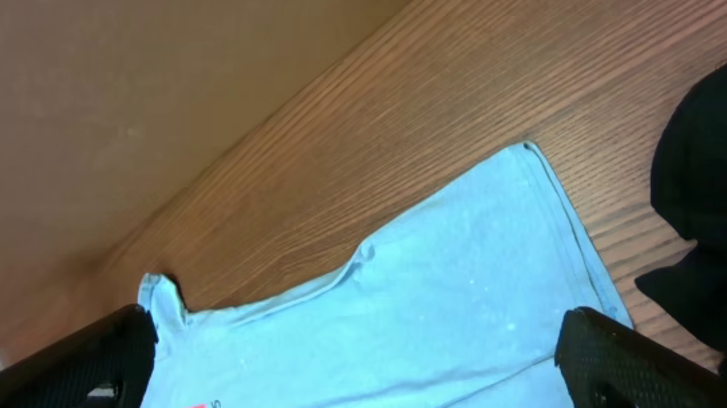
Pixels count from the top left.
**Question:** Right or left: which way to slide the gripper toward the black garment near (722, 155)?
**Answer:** Right

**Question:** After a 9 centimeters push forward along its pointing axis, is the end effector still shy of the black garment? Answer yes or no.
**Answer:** Yes

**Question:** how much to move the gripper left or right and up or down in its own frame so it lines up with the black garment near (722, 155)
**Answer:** Right by 22.6 centimeters, down by 3.2 centimeters

